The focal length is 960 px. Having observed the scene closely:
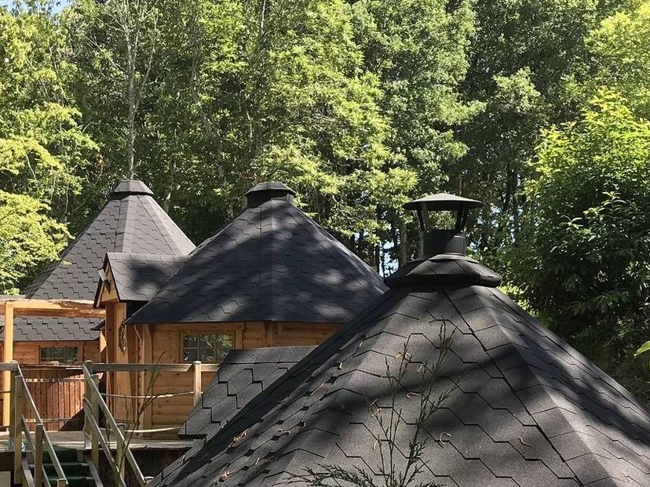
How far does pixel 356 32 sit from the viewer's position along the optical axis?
1378 inches

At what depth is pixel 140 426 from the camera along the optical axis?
16594 millimetres

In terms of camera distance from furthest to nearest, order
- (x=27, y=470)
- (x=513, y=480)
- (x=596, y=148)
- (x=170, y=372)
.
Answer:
1. (x=596, y=148)
2. (x=170, y=372)
3. (x=27, y=470)
4. (x=513, y=480)

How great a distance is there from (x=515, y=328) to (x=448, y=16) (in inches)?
1180

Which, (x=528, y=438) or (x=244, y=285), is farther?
(x=244, y=285)

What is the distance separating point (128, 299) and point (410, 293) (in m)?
10.8

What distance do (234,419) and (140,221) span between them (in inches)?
560

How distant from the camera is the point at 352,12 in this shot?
34697mm

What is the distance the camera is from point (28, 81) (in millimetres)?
33375

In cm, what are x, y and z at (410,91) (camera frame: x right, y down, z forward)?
(306, -536, 3535)

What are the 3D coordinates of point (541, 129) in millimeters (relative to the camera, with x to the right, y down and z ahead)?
(8218, -4240, 37566)

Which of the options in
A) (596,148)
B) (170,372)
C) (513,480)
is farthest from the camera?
(596,148)

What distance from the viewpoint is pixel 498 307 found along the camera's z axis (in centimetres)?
882

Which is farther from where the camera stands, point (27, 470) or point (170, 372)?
point (170, 372)

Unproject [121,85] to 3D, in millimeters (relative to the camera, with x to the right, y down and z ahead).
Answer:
(-7212, -5494, 34565)

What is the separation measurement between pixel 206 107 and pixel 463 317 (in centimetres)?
2498

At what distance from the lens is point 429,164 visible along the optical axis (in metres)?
34.7

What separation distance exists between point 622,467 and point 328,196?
26.3m

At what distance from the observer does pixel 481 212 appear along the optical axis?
39431mm

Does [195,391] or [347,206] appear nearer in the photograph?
[195,391]

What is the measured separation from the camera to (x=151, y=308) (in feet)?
57.9

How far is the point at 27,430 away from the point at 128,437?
1.57m

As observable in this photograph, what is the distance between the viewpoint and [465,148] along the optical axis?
34.7 meters
